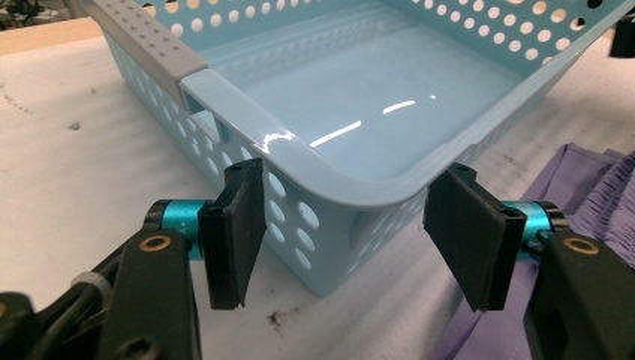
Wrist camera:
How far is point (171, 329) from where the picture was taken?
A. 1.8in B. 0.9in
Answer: A.
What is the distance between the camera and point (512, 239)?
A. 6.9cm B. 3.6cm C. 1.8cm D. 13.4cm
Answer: A.
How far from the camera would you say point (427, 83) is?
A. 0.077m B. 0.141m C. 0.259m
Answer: C.
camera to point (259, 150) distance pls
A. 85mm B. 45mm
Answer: A.
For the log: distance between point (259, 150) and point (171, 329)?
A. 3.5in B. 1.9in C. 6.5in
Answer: B.
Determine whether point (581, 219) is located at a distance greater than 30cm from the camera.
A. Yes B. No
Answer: B.
